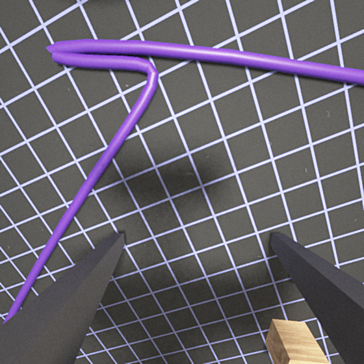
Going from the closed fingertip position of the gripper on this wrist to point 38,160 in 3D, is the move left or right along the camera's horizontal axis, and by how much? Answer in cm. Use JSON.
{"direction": "left", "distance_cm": 11.0}

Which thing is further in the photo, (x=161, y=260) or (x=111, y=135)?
(x=161, y=260)

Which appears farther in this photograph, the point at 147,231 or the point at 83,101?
the point at 147,231

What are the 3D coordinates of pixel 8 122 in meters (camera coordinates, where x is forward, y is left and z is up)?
(0.113, 0.114, 0.039)

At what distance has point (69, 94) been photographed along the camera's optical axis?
0.107 m

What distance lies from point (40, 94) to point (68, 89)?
0.061 feet

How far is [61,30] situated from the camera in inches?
3.85

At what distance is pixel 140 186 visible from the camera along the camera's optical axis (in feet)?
0.398

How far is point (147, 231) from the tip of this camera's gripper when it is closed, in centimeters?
3.8

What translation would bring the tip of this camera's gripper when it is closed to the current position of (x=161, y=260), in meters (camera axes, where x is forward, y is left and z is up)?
(0.012, 0.028, -0.022)

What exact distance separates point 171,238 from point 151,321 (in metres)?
0.089

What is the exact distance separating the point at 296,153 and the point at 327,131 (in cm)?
2.1

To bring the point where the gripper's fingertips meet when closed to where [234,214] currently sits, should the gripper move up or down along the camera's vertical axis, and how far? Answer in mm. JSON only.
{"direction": "up", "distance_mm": 18}

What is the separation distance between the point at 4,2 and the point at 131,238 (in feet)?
0.521

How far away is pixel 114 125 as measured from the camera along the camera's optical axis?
0.363 ft

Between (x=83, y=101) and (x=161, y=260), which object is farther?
(x=161, y=260)

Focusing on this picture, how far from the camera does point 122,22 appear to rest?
9.5 cm

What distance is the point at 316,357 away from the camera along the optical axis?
0.409ft

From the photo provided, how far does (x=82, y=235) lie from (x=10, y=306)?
111mm

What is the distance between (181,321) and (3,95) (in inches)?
8.52

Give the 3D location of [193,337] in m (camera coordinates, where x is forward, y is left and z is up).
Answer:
(0.159, -0.010, -0.144)

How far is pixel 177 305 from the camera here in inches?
5.89

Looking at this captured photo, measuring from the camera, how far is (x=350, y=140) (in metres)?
0.107

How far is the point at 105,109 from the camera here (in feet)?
0.355

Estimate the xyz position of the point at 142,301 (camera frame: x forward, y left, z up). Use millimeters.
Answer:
(150, 35, -104)
